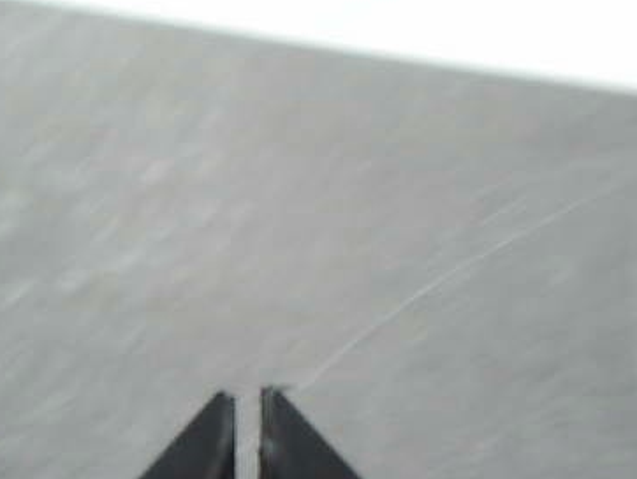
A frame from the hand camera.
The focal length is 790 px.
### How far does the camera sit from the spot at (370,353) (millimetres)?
around 360 mm

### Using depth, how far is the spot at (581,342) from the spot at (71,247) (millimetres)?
around 252 mm

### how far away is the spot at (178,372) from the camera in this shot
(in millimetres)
around 329 mm

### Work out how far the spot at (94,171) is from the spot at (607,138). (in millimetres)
around 381 mm

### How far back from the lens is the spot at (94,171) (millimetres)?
around 454 mm

